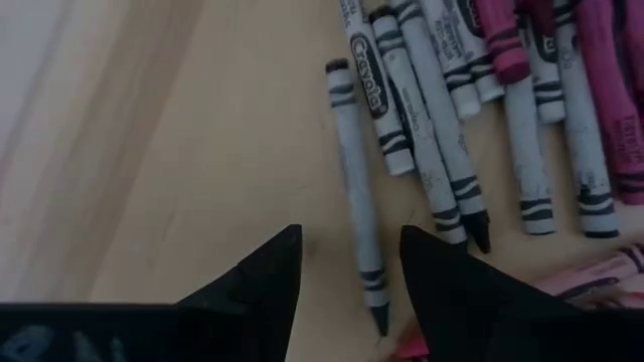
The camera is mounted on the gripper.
Operator: Looking down from my wrist, is the silvery-grey crayon at pixel (392,139) off to my left? (yes/no)
Robot: No
Operator: Looking down from my wrist, is the pink crayon at pixel (508,53) off to my left? (yes/no)
Robot: No
Operator: Looking down from my wrist, is the grey crayon at pixel (600,222) off to my left? (yes/no)
Robot: No
